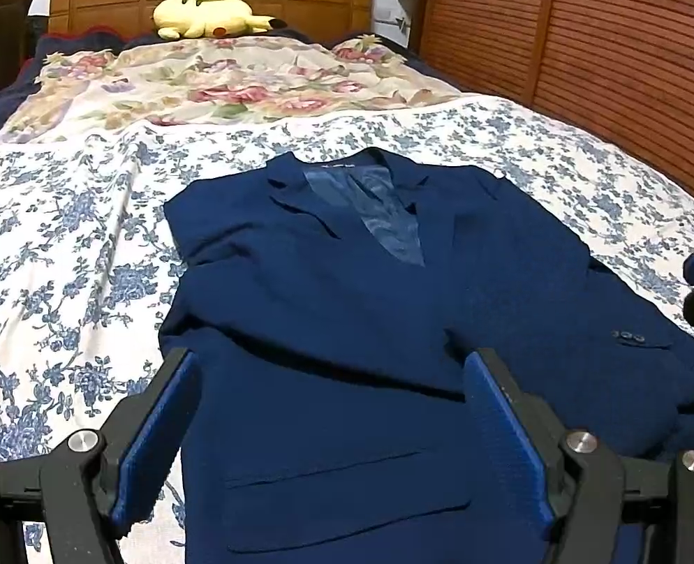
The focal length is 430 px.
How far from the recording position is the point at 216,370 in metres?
0.262

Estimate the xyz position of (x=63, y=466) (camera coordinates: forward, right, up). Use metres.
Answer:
(0.063, -0.053, -0.036)

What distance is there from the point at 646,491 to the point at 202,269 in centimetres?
32.0

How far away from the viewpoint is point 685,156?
0.681 m

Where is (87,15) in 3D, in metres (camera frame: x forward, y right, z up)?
(1.242, -1.035, 1.045)

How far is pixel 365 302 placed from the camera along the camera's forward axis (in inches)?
13.56

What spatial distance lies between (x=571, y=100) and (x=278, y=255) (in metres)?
0.985

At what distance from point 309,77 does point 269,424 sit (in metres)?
1.115

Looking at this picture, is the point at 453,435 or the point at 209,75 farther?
the point at 209,75

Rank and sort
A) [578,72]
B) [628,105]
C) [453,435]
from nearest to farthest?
1. [453,435]
2. [628,105]
3. [578,72]

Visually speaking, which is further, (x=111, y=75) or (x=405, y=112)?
(x=111, y=75)

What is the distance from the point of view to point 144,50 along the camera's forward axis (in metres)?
1.200

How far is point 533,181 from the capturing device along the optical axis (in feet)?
2.069

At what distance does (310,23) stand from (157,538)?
189.6 centimetres

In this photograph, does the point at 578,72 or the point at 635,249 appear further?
the point at 578,72

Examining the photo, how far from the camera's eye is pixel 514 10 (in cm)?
104.3

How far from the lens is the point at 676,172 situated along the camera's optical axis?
27.99 inches

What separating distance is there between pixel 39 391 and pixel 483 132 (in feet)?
2.599

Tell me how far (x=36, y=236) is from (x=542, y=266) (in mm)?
536

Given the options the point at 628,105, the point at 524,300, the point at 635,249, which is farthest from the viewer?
the point at 628,105

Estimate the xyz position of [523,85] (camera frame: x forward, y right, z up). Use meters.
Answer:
(1.097, 0.527, 0.565)

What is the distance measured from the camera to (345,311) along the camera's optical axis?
0.327 m

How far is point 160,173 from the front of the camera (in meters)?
0.517
